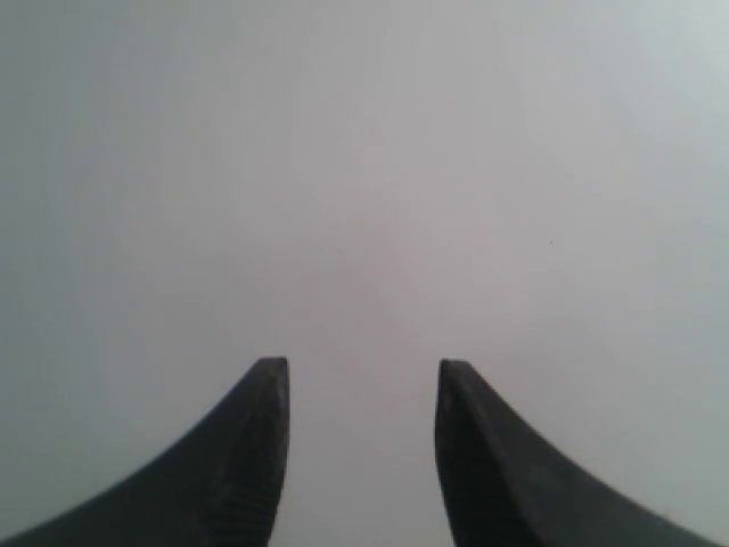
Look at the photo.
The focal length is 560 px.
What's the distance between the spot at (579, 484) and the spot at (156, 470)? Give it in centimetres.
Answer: 5.5 cm.
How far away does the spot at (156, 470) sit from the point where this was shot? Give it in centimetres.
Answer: 7.4 cm.
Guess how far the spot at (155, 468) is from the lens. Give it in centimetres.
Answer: 7.4 cm.
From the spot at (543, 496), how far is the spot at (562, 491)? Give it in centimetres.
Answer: 0.3 cm.
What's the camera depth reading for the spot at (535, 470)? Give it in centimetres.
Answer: 7.7 cm.
